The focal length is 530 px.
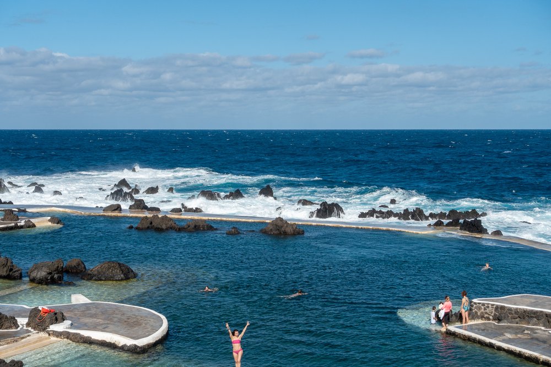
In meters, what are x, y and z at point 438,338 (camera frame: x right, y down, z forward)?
(8.19, 7.82, 26.67)

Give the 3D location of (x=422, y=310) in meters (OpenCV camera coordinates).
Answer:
(8.49, 7.34, 30.56)

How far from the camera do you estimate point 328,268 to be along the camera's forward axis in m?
39.7

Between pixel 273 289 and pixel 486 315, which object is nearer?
pixel 486 315

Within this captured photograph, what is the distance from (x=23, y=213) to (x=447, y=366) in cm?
5397

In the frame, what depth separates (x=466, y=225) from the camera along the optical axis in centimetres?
5278

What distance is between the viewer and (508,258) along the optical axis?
139 ft

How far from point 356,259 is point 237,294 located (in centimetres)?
1257

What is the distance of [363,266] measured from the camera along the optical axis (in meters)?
40.4

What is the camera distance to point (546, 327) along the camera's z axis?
26.4 metres

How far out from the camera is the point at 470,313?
28.2m

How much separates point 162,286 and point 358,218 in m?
32.8

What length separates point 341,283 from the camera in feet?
119

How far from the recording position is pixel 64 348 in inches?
973

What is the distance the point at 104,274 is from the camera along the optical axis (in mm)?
36281

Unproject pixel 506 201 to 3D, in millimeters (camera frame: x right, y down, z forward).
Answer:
(31146, 2382, 71625)

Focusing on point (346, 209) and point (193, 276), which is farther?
point (346, 209)

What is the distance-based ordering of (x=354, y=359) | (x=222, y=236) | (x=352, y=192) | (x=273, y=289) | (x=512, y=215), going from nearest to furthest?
(x=354, y=359) < (x=273, y=289) < (x=222, y=236) < (x=512, y=215) < (x=352, y=192)

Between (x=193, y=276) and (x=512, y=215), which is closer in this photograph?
(x=193, y=276)

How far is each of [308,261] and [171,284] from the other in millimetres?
11557

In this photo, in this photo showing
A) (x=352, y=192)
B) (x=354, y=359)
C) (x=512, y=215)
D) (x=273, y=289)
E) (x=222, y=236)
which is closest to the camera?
(x=354, y=359)

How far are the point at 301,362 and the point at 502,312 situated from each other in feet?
36.8

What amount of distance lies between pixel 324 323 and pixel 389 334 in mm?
3603
